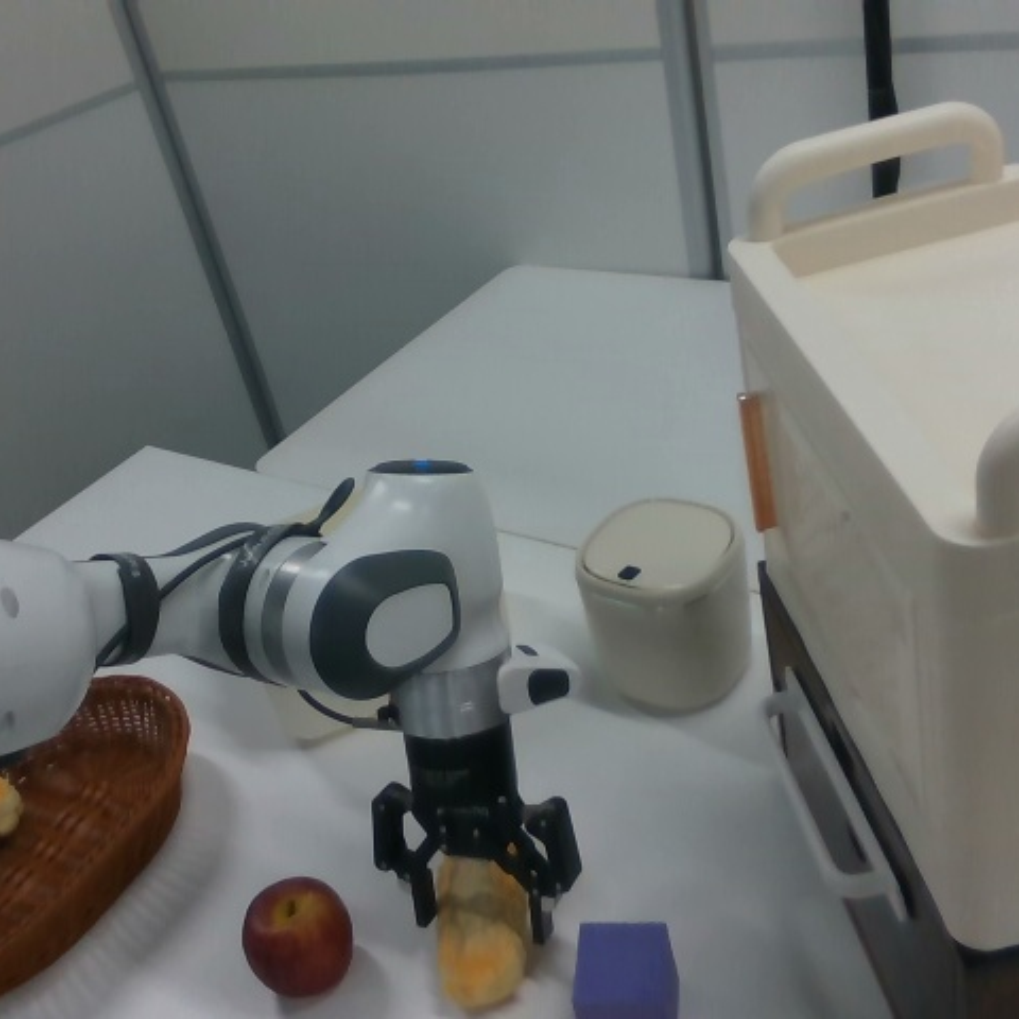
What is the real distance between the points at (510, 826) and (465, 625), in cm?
15.4
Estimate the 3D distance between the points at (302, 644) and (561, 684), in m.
0.206
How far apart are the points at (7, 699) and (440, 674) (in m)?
0.313
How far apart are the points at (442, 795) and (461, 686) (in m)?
0.082
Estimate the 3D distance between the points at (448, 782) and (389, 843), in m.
0.099
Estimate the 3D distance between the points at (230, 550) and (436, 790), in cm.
21.2
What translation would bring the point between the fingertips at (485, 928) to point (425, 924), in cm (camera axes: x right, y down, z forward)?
-4.3, 0.0, 0.8
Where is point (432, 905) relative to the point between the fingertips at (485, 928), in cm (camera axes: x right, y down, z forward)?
-3.9, -1.1, 1.8
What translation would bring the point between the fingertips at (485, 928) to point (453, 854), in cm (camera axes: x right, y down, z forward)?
-2.3, -5.9, -2.2
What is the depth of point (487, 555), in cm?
83.0
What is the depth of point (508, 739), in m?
0.876
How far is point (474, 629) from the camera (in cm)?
83.2
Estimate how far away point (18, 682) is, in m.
0.581
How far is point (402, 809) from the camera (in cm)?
92.0
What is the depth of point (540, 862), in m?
0.899
